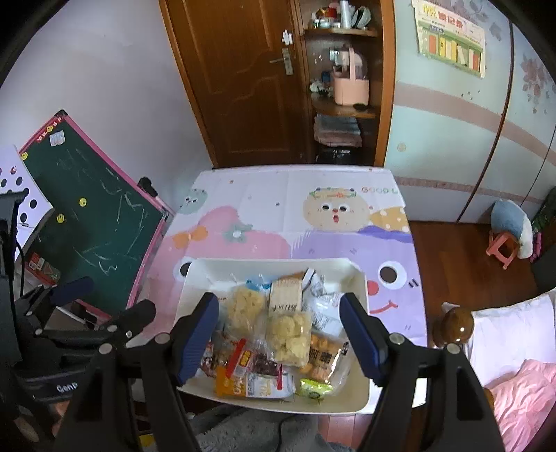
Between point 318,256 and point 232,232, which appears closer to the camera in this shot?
point 318,256

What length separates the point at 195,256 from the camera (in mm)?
494

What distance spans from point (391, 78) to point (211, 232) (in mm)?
884

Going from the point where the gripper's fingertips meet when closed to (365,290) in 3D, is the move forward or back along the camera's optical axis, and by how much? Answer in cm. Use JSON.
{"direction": "forward", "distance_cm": 17.1}

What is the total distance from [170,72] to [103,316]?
1.495 metres

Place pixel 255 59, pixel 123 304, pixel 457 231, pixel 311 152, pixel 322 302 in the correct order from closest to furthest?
pixel 322 302 < pixel 123 304 < pixel 255 59 < pixel 457 231 < pixel 311 152

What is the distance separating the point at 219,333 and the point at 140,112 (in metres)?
1.243

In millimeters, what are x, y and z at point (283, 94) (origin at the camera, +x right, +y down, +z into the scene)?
(31, -986, 1208)

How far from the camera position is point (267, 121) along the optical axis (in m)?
1.397

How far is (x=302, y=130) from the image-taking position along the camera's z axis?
1430mm

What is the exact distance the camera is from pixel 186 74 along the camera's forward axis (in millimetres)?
1097

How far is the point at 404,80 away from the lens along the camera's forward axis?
0.571 m

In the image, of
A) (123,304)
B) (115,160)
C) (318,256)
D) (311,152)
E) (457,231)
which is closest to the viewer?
(318,256)

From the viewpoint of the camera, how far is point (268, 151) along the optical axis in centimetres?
161.5

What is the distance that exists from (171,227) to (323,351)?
515mm

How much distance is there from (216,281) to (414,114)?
101.9 cm

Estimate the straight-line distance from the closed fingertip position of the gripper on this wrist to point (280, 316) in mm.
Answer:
203

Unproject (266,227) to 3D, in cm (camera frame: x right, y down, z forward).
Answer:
(-3.0, -2.9, 51.4)

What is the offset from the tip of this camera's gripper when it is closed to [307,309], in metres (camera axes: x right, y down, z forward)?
(0.045, 0.078, 0.202)

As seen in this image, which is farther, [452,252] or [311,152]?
[311,152]

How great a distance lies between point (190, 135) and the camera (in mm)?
1387

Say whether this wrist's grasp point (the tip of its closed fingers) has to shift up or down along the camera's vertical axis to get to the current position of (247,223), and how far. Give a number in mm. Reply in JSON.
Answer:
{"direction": "up", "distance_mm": 77}

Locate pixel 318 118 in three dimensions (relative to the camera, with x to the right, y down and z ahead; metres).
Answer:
(0.266, -0.800, 1.221)

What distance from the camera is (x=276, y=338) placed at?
0.962 feet

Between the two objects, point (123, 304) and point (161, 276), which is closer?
point (161, 276)

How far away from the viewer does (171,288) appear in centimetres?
44.8

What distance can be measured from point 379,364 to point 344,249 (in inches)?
15.56
